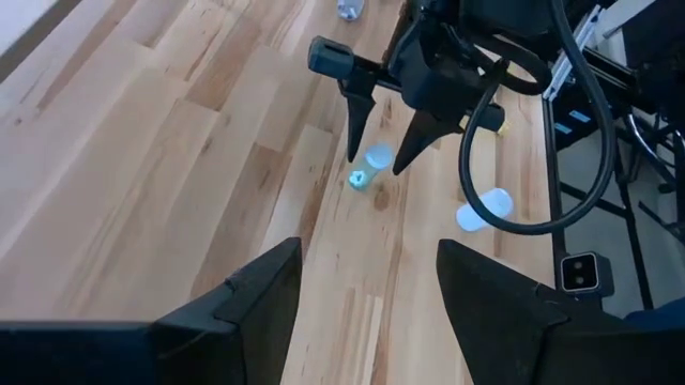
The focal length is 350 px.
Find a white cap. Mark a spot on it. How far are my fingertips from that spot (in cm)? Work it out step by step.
Where the fingertips would meet: at (376, 256), depth: about 11.0 cm
White cap: at (379, 156), depth: about 34.2 cm
Ahead = object depth - fingertip depth = 34.2 - 11.0 = 23.2 cm
Right of the fingertips: about 2.4 cm
Down from the fingertips: about -5.7 cm
Straight-line distance = sqrt(ahead^2 + right^2 + down^2) = sqrt(23.2^2 + 2.4^2 + (-5.7)^2) = 24.0 cm
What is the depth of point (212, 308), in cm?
6.3
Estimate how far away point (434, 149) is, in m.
0.456
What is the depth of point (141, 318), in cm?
27.8
